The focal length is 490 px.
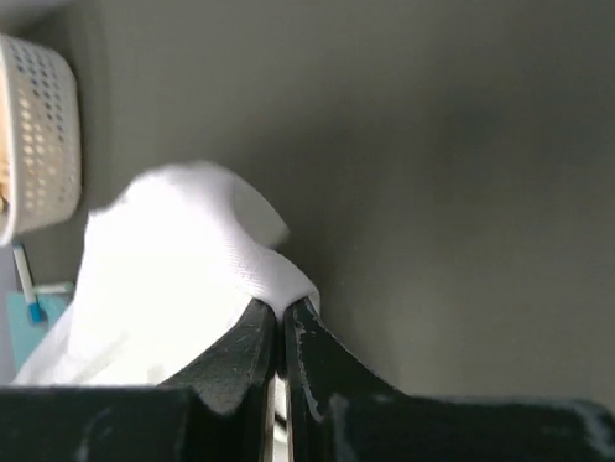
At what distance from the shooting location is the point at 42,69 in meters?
0.498

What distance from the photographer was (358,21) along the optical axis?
30.1 centimetres

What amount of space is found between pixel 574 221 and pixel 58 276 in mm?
611

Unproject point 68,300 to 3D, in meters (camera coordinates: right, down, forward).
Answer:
(-0.310, 0.090, 0.617)

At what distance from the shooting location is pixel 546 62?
0.238 meters

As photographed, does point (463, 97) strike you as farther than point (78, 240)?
No

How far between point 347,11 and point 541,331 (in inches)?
8.63

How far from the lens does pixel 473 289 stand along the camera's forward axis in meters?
0.275

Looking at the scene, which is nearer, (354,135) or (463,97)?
(463,97)

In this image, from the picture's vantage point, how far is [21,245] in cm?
70.4

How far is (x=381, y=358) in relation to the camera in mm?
320

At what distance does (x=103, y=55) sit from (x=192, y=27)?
151 mm

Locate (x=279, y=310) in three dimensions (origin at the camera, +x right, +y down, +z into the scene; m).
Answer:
(-0.007, 0.020, 0.120)

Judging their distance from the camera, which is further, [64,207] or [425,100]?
[64,207]

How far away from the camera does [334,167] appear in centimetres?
32.5

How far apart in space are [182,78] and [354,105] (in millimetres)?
183

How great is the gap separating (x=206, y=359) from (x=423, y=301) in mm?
226

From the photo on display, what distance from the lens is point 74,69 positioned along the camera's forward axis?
1.766ft

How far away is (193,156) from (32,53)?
0.239 meters

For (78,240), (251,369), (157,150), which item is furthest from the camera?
(78,240)

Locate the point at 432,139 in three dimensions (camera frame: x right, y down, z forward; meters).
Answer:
(0.072, -0.053, 0.280)

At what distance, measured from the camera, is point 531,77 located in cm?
24.3

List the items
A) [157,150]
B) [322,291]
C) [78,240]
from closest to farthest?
1. [322,291]
2. [157,150]
3. [78,240]
